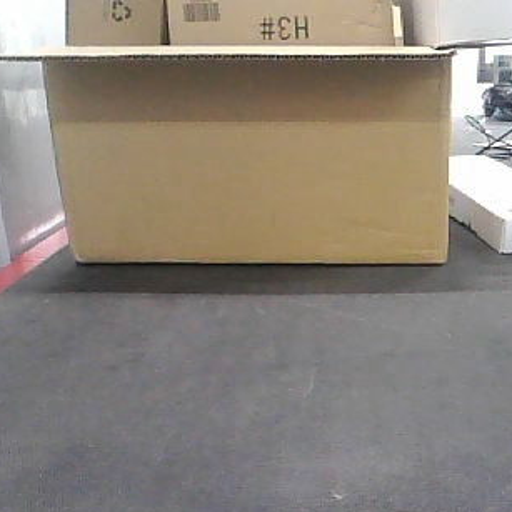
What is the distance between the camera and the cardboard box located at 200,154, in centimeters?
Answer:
94.2 cm
